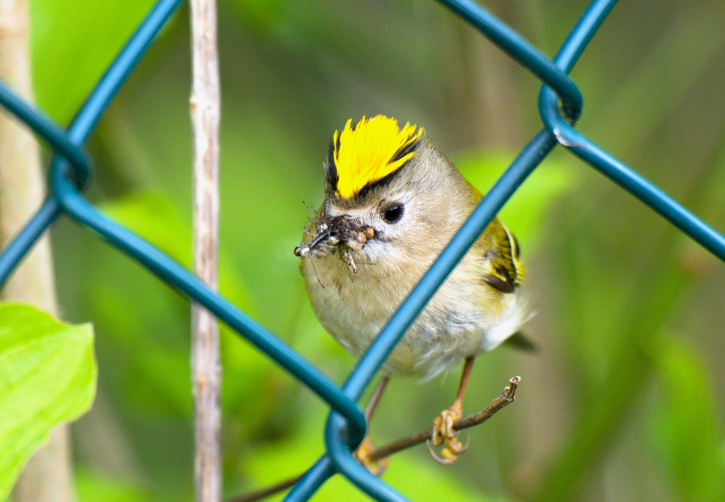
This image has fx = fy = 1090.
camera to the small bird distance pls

Approx. 22.3 centimeters

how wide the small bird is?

Approx. 4.3 centimeters

